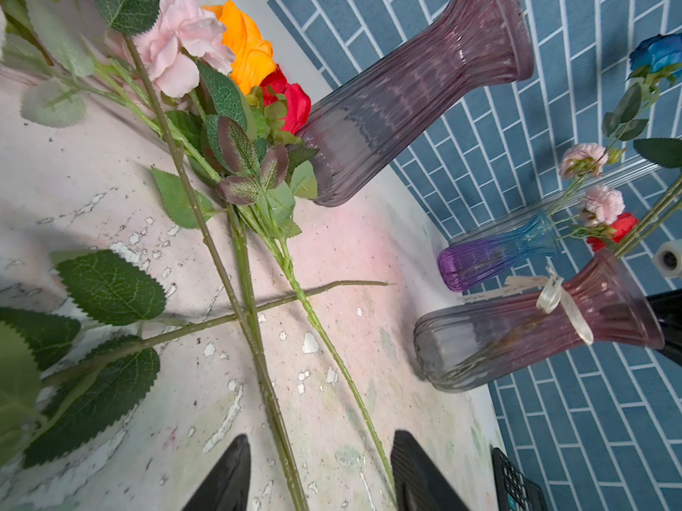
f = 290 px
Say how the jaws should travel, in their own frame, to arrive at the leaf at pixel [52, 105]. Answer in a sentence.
The move is 13.8 cm left, 9.7 cm up and 11.2 cm forward.
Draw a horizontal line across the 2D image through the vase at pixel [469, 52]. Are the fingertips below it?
Yes.
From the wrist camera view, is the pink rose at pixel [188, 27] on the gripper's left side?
yes
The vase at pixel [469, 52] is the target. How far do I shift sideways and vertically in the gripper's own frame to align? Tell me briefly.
You'd move 12.3 cm right and 13.7 cm up.
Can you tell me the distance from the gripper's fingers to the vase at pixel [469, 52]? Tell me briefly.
I'd put it at 28.7 cm.
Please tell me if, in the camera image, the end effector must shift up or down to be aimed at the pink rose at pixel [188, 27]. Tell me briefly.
It's up.
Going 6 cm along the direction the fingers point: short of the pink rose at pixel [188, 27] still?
yes
